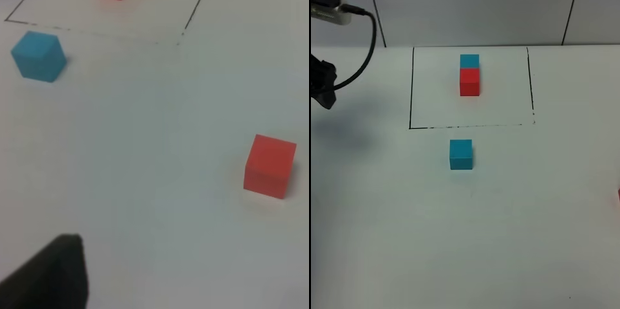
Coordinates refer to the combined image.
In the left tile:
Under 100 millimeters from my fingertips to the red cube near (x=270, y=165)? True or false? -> False.
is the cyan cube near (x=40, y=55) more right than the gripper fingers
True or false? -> False.
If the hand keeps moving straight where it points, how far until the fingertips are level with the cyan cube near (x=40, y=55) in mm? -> 373 millimeters.
